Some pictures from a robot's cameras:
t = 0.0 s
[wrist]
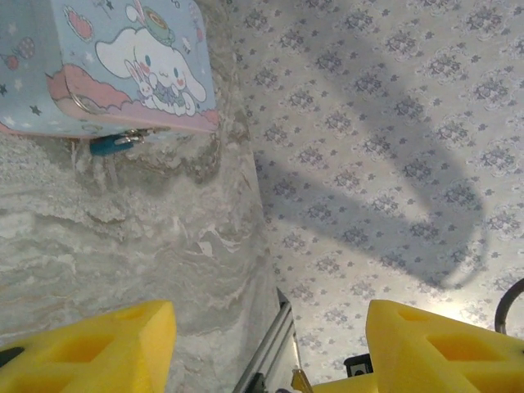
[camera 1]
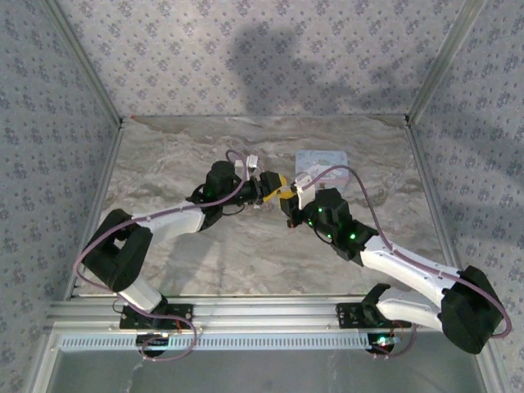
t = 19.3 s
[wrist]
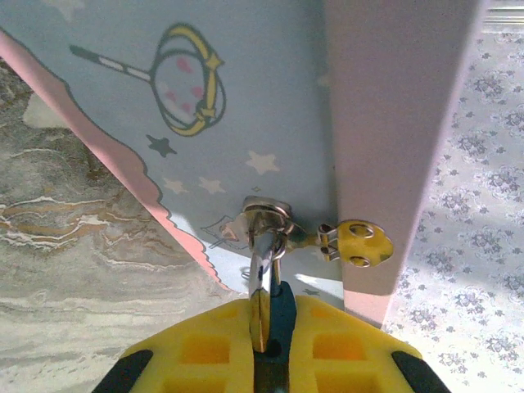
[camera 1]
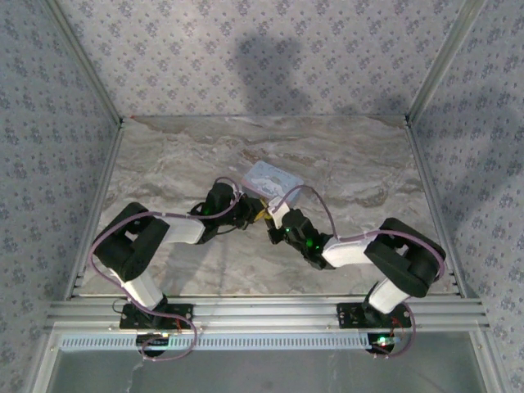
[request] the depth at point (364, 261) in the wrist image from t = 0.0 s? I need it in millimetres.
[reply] About 656 mm
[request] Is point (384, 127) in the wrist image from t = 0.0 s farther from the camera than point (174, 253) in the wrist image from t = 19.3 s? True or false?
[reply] True
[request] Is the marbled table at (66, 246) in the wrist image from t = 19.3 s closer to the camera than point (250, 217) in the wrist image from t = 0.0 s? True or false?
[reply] True
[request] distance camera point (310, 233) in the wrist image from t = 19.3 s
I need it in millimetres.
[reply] About 85 mm
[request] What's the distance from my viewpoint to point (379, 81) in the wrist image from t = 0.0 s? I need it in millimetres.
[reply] About 594 mm
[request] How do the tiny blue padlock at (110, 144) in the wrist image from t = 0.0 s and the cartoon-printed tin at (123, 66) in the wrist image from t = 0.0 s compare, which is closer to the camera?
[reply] The cartoon-printed tin
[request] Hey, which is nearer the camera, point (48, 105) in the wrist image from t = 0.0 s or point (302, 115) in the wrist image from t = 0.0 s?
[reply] Point (48, 105) in the wrist image from t = 0.0 s
